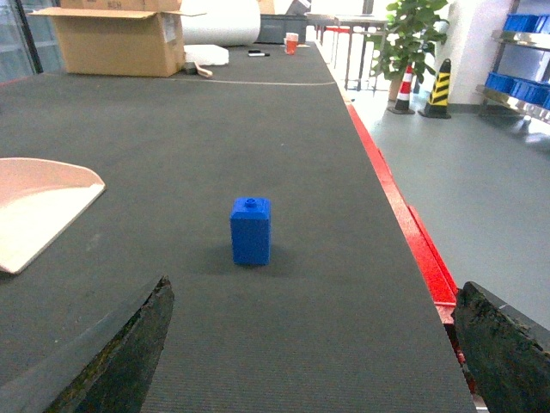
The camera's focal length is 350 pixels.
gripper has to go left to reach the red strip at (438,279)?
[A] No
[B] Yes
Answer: [A] No
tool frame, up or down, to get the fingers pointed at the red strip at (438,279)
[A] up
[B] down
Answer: [B] down
